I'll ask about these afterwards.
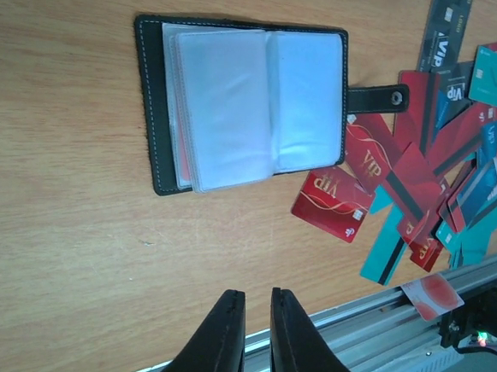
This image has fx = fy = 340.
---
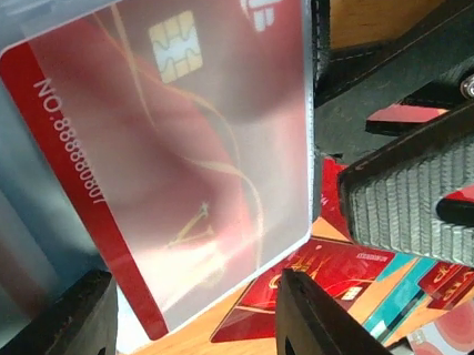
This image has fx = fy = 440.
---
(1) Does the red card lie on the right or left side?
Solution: left
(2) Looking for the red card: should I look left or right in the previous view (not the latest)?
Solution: right
